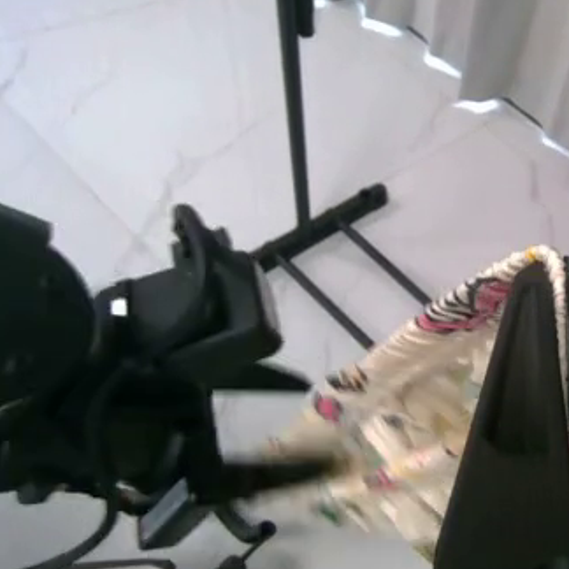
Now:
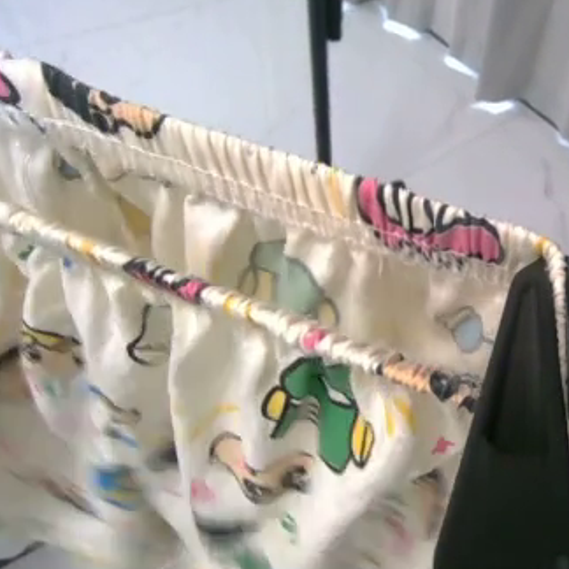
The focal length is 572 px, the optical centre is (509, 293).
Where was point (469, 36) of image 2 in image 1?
[450, 33]
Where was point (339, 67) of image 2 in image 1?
[313, 64]
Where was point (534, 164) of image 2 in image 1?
[519, 165]
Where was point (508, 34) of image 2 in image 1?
[491, 31]
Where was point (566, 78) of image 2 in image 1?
[551, 77]
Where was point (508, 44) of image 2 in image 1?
[491, 42]
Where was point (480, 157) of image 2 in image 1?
[463, 159]
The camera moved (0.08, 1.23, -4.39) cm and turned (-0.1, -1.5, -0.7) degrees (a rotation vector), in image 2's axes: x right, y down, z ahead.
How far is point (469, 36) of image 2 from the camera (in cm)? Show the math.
Same point in image 1: (450, 33)
Lens distortion: small
Without the rotation = (450, 33) rotated by (0.1, 1.5, 0.7) degrees = (468, 32)
Disparity in y = 32 - 36 = -4 px, too small to triangulate
Estimated depth ≈ 148.9 cm
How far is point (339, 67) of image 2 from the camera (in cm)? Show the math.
Same point in image 1: (313, 64)
Lens distortion: small
Without the rotation = (313, 64) rotated by (0.1, 1.5, 0.7) degrees = (332, 63)
Disparity in x = 332 - 339 = -7 px, too small to triangulate
Estimated depth ≈ 146.5 cm
